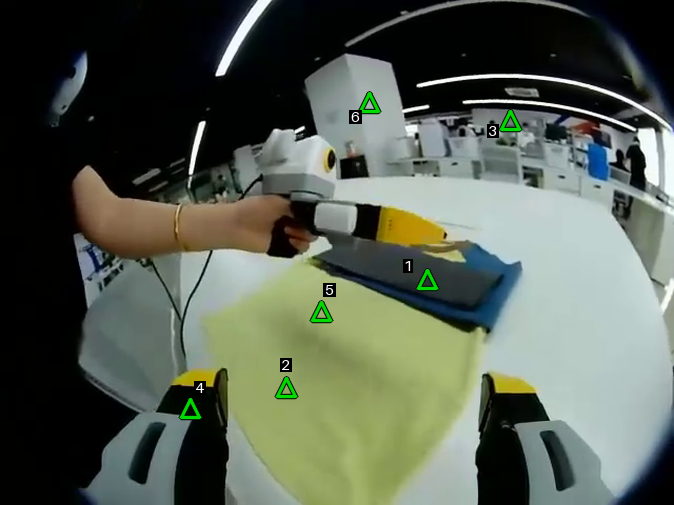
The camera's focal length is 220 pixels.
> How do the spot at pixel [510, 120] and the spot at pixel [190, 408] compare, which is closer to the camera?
The spot at pixel [190, 408].
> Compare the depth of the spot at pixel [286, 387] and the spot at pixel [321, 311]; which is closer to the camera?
The spot at pixel [286, 387].
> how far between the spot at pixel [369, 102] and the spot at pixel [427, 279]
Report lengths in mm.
3228 mm.
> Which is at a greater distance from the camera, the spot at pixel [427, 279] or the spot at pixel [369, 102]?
The spot at pixel [369, 102].
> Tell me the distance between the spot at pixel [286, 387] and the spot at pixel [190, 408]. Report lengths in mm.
165 mm.
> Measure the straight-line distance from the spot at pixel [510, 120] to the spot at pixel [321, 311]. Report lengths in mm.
7120 mm.
